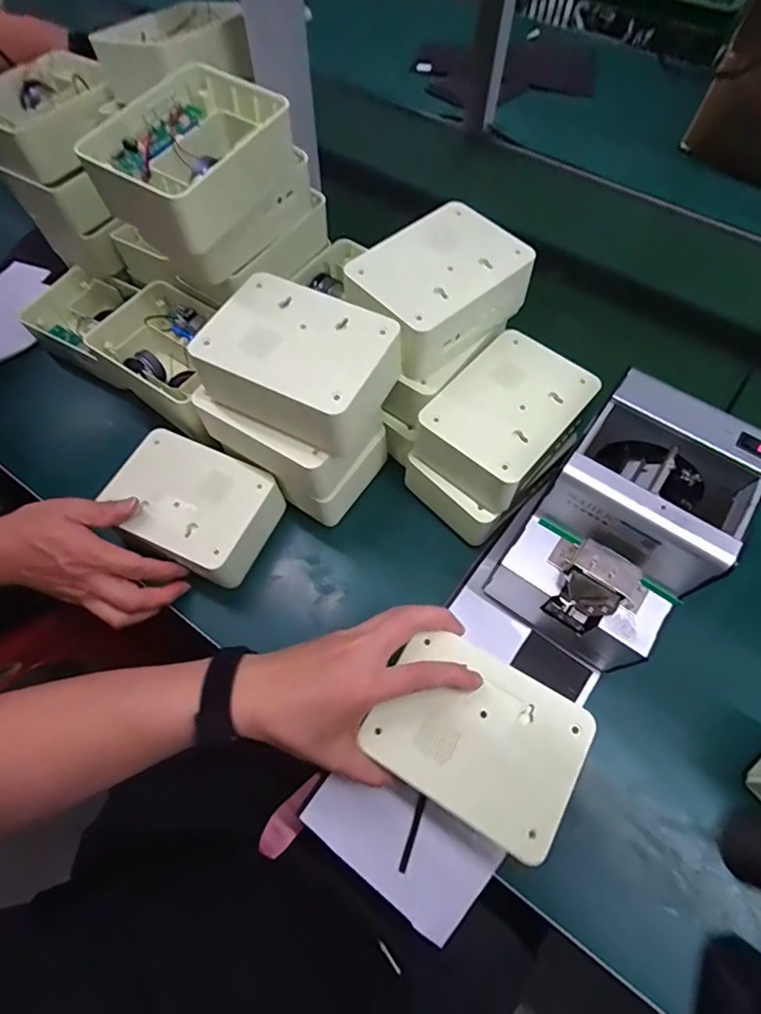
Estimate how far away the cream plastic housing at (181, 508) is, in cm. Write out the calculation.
Endpoints: (123, 464), (266, 543)
Real span ≈ 15.6 cm
Apparent span = √((266 - 123)² + (543 - 464)²) = 163 px
Focal length ≈ 490 px
Depth = focal length × real span / apparent span = 490 × 15.6 / 163 = 46.9 cm
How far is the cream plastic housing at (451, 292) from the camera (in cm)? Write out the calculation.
Endpoints: (401, 354), (535, 254)
Real span ≈ 14.8 cm
Apparent span = √((535 - 401)² + (354 - 254)²) = 167 px
Depth = focal length × real span / apparent span = 490 × 14.8 / 167 = 43.4 cm
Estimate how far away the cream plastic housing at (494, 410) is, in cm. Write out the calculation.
Endpoints: (548, 348), (447, 481)
Real span ≈ 15.0 cm
Apparent span = √((548 - 447)² + (481 - 348)²) = 167 px
Depth = focal length × real span / apparent span = 490 × 15.0 / 167 = 44.0 cm
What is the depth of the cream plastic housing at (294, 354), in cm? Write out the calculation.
Endpoints: (192, 339), (382, 420)
Real span ≈ 16.9 cm
Apparent span = √((382 - 192)² + (420 - 339)²) = 207 px
Depth = focal length × real span / apparent span = 490 × 16.9 / 207 = 40.0 cm
